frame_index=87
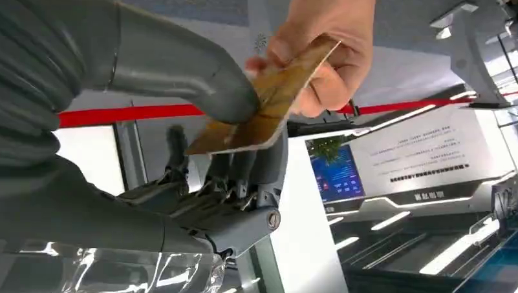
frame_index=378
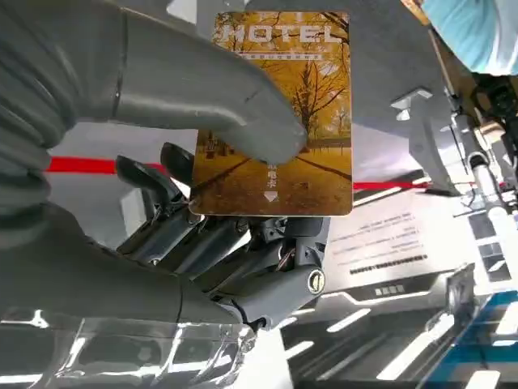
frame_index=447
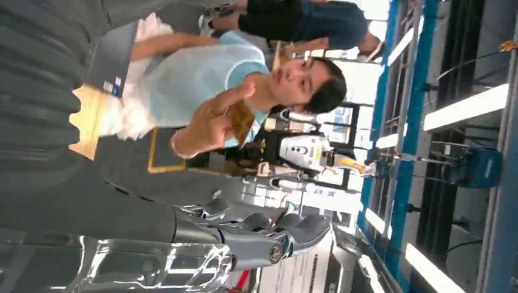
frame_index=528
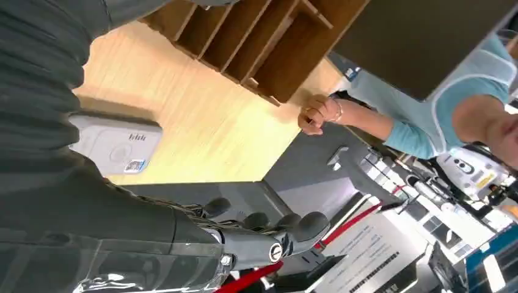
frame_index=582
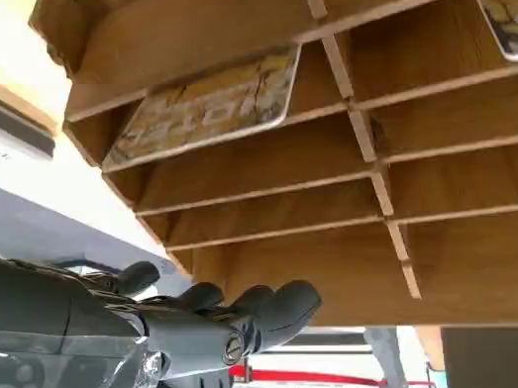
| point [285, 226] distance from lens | 0.6 ft. |
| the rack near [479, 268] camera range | 0.6 ft. |
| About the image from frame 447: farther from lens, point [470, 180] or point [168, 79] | Point [470, 180]. |
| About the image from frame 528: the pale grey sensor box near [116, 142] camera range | 1.1 ft. |
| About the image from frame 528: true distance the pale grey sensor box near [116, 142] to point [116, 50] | 0.4 ft. |
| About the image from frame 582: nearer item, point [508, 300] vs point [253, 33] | Point [253, 33]. |
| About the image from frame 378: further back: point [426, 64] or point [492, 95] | Point [426, 64]. |
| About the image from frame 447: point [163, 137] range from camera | 7.2 ft. |
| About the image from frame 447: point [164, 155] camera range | 7.5 ft. |
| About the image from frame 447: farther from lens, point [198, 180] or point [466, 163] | Point [198, 180]. |
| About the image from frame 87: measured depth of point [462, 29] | 8.7 ft. |
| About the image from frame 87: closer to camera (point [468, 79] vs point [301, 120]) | Point [301, 120]. |
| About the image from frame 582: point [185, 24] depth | 0.5 ft. |
